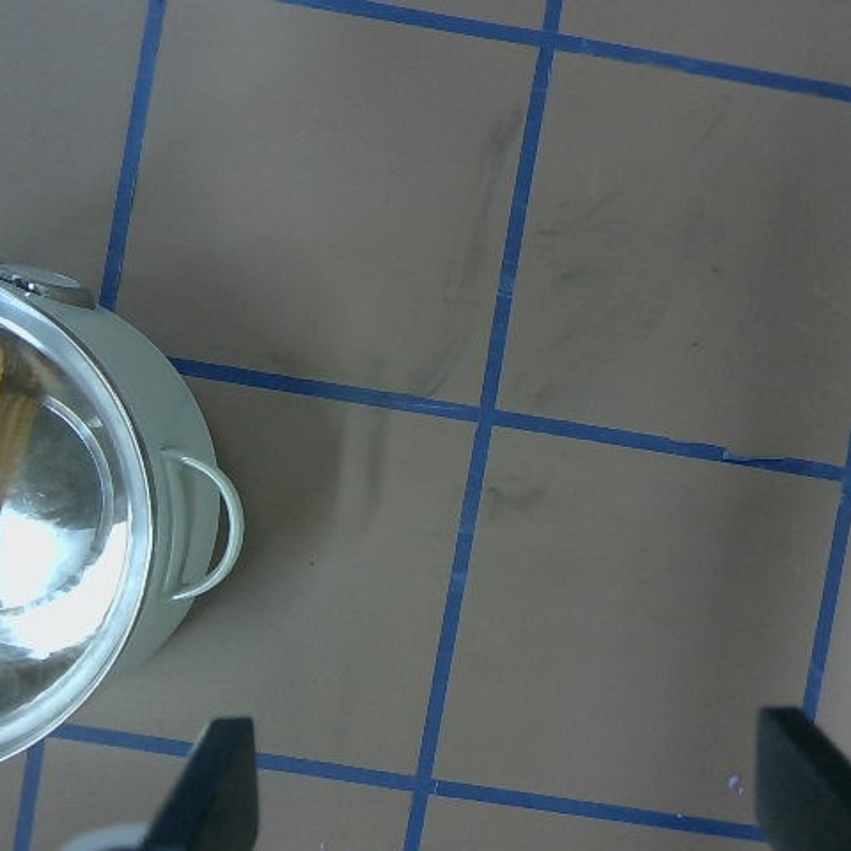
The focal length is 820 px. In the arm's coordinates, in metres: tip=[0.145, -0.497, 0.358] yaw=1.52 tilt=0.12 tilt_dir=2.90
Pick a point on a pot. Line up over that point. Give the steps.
Pot: pixel (50, 491)
Spot straight below the gripper: (447, 531)
Error right in the image ≈ -0.227 m
Error up in the image ≈ 0.033 m
Image right, in the arm's axes = (cos(yaw), sin(yaw)) = (cos(1.52), sin(1.52)) = (0.051, 0.999)
Image up, in the arm's axes = (-sin(yaw), cos(yaw)) = (-0.999, 0.051)
Move = error right × image right + error up × image up = -0.227 × (0.051, 0.999) + 0.033 × (-0.999, 0.051) = (-0.045, -0.225) m
Goal = tip + move = (0.145, -0.497) + (-0.045, -0.225) = (0.100, -0.722) m
Distance to move = √((-0.045)² + (-0.225)²) = 0.229 m
Lined up to begin with (within 0.02 m)? 0.229 ≥ 0.02, so no
